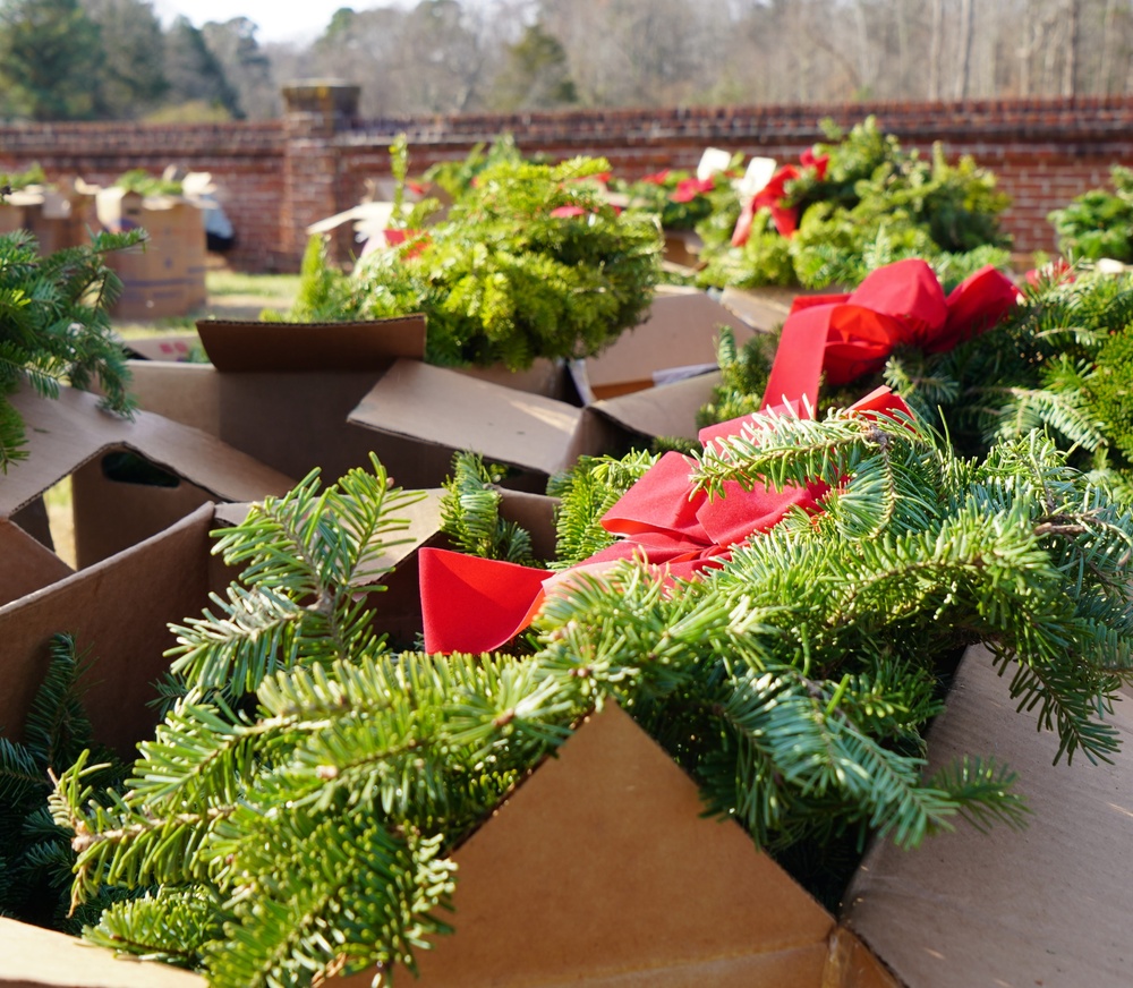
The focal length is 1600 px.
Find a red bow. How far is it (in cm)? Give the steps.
Position in the image: (647, 530)
Edge pixels: (426, 622), (909, 411)
Size in the image = sqrt((909 - 426)**2 + (622 - 411)**2) = 527 px
Real size ~ 27.0 cm
Depth = focal length * real size / size in the image = 1600 * 27.0 / 527 = 82.0 cm
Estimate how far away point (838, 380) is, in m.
1.092
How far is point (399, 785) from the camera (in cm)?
69.2
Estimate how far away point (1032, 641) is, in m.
0.741
